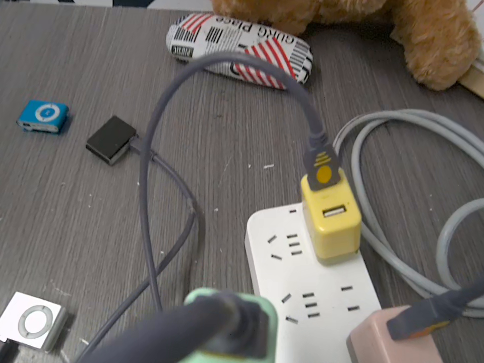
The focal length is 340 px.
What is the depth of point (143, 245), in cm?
26.9
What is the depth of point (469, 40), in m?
0.325
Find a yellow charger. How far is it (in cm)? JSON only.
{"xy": [331, 211], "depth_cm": 20.6}
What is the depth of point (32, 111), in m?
0.327
